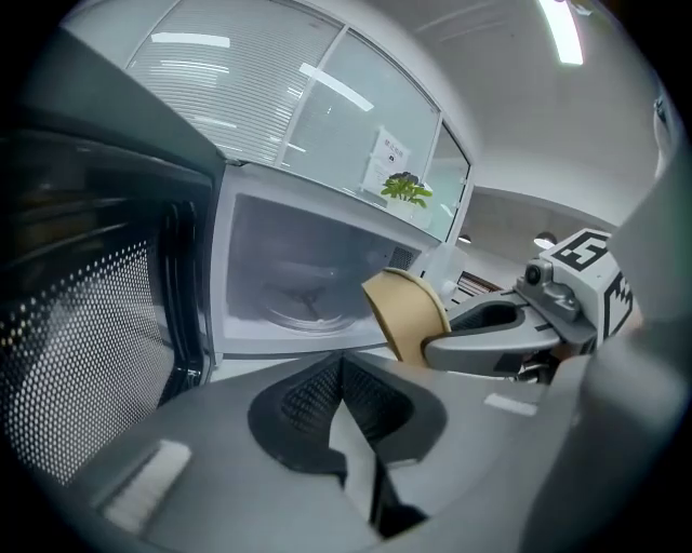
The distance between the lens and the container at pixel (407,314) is 12.4 cm.
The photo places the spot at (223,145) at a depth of 54.1 cm.
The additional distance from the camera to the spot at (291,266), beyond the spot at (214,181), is 36.6 cm.
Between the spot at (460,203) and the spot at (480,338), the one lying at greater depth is the spot at (460,203).
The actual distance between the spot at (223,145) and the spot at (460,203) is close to 242.8 cm.
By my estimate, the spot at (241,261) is 36.8 cm from the camera.
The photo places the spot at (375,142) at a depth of 90.8 cm.
